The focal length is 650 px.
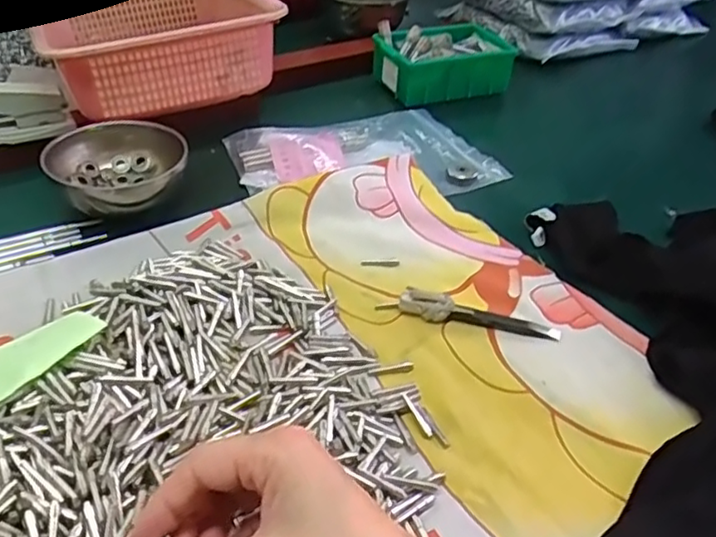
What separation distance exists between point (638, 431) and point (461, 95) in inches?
18.07

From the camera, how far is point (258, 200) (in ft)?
1.72

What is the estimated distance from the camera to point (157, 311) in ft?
1.38

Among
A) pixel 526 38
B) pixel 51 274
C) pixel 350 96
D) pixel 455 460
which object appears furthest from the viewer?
pixel 526 38

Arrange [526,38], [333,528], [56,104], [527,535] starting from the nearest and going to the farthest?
[333,528] → [527,535] → [56,104] → [526,38]

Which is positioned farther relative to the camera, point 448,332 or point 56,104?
point 56,104

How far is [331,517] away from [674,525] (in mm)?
206

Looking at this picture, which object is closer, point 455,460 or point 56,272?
point 455,460

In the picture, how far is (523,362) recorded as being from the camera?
415 mm

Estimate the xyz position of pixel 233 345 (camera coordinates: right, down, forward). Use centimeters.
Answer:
(-7.9, 4.9, 41.5)

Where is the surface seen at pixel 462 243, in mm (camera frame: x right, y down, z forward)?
(82, -19, 511)

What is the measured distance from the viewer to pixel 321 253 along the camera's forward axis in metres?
0.50

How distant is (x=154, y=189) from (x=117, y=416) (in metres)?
0.20

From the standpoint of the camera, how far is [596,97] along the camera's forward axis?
3.477ft

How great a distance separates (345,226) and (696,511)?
0.31 meters

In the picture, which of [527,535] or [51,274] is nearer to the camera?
[527,535]

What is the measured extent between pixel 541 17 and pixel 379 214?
0.41 meters

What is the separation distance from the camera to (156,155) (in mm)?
548

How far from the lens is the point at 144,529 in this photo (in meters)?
0.25

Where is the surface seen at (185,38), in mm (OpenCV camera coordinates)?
(-141, -188, 529)

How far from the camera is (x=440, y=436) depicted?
0.37 m

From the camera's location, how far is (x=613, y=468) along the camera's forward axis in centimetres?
35.2

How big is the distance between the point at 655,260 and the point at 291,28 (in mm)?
588
